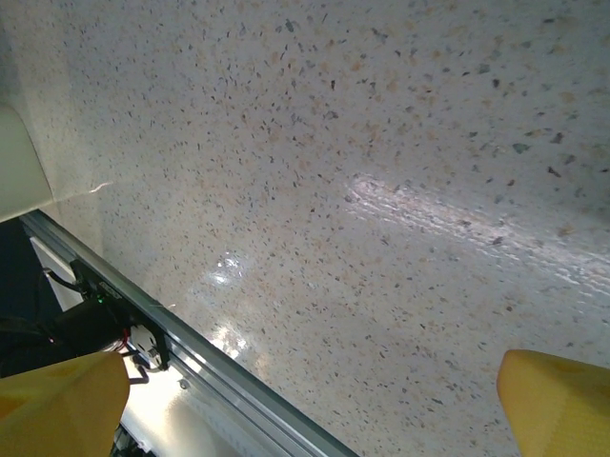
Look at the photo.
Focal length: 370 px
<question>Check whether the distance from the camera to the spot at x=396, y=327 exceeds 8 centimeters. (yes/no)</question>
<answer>yes</answer>
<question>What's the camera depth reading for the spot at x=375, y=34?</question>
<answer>12.7 centimeters</answer>
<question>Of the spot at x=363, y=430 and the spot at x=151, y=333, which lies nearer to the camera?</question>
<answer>the spot at x=363, y=430</answer>
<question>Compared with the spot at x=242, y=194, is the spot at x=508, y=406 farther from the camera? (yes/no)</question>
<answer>no</answer>
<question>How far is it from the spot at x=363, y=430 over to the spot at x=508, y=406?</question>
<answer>16.7 centimeters</answer>
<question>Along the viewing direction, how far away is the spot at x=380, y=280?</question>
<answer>17.3 centimeters</answer>
